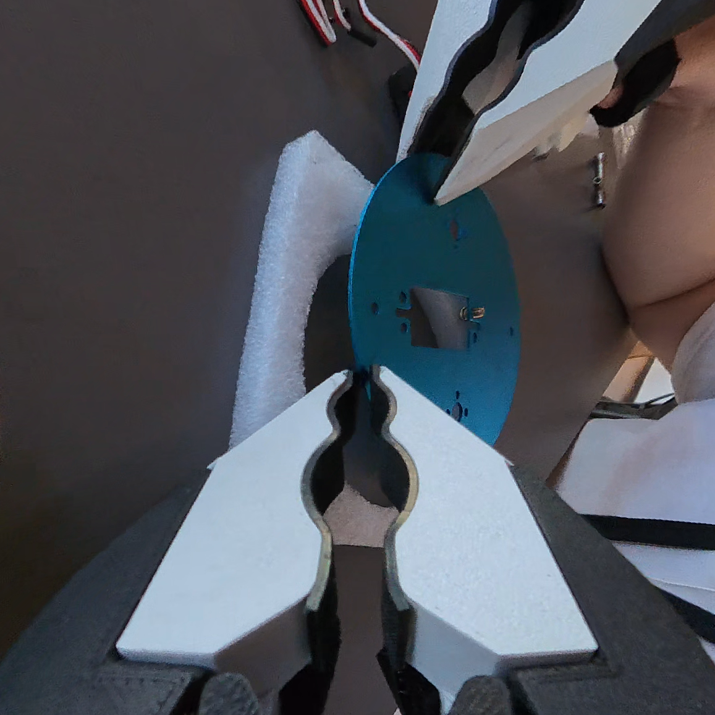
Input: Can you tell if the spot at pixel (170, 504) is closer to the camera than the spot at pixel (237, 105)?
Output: yes
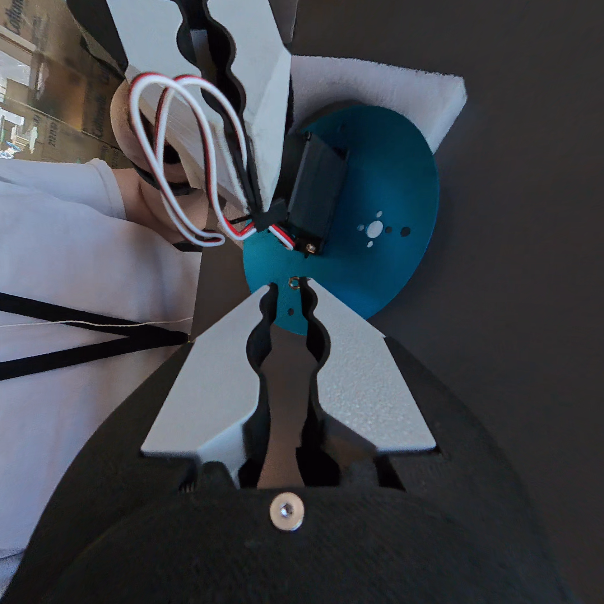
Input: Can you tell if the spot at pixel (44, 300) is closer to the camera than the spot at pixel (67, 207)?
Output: yes
